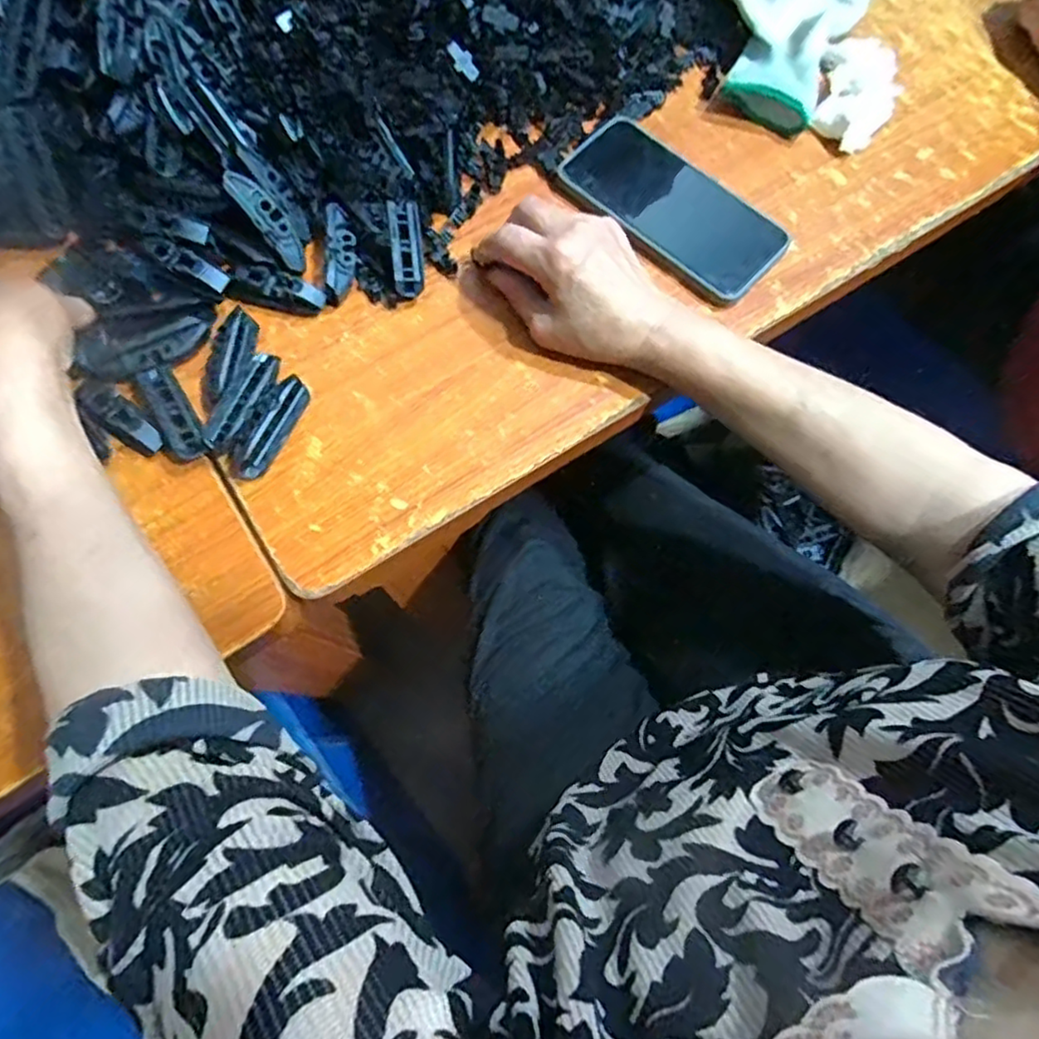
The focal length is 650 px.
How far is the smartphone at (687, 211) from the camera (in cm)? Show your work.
Edge pixels: (582, 143), (761, 278)
Real span across the view ≈ 16.0 cm
Apparent span = √((761 - 582)² + (278 - 143)²) = 224 px
Distance from the camera = focal length × real span / apparent span = 650 × 16.0 / 224 = 46.4 cm
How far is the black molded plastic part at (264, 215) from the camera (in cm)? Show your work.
Edge pixels: (227, 170), (305, 269)
Real span across the view ≈ 8.4 cm
Apparent span = √((305 - 227)² + (269 - 170)²) = 126 px
Distance from the camera = focal length × real span / apparent span = 650 × 8.4 / 126 = 43.3 cm
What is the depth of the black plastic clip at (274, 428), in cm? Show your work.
Edge pixels: (302, 381), (235, 477)
Real span across the view ≈ 7.4 cm
Apparent span = √((302 - 235)² + (477 - 381)²) = 117 px
Distance from the camera = focal length × real span / apparent span = 650 × 7.4 / 117 = 41.1 cm
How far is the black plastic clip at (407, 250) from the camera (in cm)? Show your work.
Edge pixels: (402, 201), (411, 300)
Real span across the view ≈ 7.1 cm
Apparent span = √((411 - 402)² + (300 - 201)²) = 99 px
Distance from the camera = focal length × real span / apparent span = 650 × 7.1 / 99 = 46.6 cm
